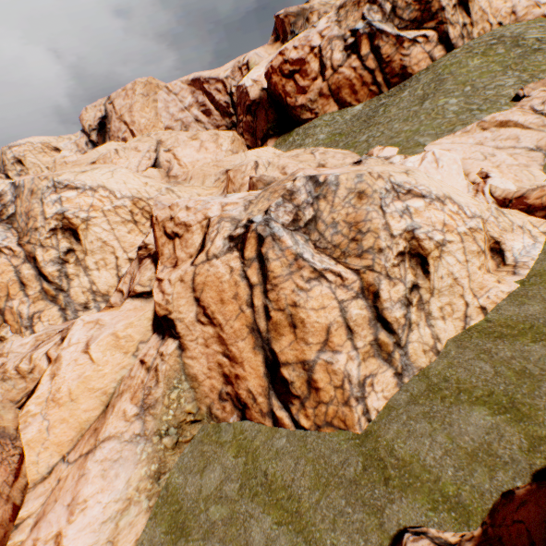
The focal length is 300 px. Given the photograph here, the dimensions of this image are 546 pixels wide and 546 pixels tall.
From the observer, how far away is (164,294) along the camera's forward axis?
13.5 m

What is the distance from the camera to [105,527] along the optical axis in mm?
9880

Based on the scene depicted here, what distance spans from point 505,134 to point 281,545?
26.5 metres

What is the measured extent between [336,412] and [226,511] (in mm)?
4727

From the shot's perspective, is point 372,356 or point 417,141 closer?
point 372,356

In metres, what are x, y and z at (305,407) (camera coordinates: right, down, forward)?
(1.18, 4.86, 10.60)

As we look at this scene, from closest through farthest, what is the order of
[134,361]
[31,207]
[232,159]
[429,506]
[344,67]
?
[429,506]
[134,361]
[31,207]
[232,159]
[344,67]

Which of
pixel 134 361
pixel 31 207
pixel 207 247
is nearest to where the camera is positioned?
pixel 207 247

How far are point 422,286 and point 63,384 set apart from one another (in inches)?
641

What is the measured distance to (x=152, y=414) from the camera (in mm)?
12002

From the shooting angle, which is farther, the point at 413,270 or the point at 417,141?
the point at 417,141

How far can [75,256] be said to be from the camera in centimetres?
2473

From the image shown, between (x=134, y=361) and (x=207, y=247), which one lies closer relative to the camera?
(x=207, y=247)

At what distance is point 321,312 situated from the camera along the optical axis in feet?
34.0

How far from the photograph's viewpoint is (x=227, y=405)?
12.5 meters

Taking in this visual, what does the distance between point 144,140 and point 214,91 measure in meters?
30.8

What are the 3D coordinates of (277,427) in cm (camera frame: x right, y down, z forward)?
(19, 591, 1128)

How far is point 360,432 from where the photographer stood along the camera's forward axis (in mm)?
9577

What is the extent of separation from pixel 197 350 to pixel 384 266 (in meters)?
8.39

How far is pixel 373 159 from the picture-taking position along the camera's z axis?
17.9 meters

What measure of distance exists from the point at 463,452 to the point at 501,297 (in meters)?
6.40

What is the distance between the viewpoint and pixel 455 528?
6.63m

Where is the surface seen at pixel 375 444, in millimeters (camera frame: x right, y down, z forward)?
(3174, 5301, 9015)
